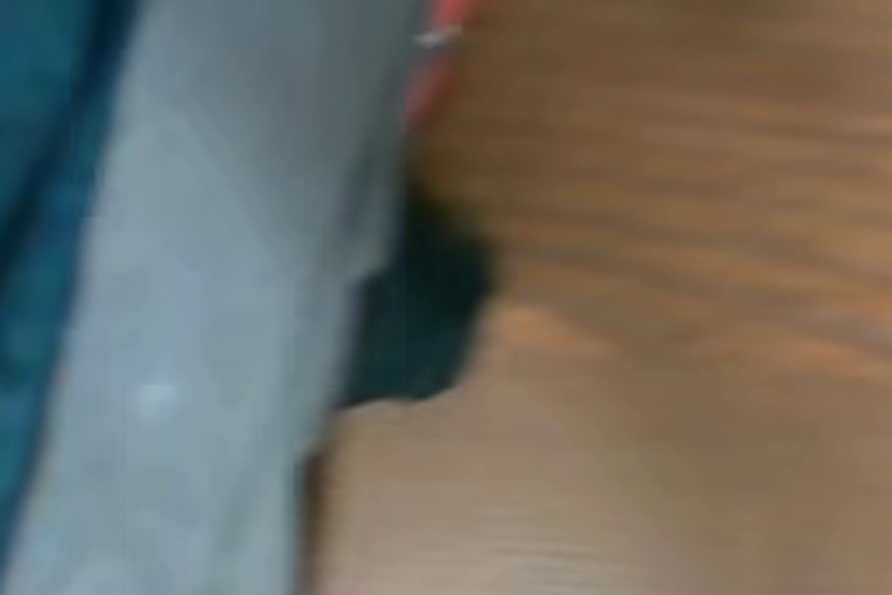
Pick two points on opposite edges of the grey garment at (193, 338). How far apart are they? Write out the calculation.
Physical span ≈ 6.2 cm
Edges: (76, 315), (340, 367)
Span in the image = √((340 − 76)² + (367 − 315)²) = 269 px
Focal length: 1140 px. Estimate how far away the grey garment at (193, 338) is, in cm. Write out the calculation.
Distance = focal length × physical span / span in the image = 1140 × 6.2 / 269 = 26.3 cm
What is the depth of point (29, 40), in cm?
26.6
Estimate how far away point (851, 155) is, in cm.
30.0
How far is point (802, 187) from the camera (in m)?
0.300
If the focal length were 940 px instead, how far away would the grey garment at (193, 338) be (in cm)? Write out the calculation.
Distance = focal length × physical span / span in the image = 940 × 6.2 / 269 = 21.7 cm
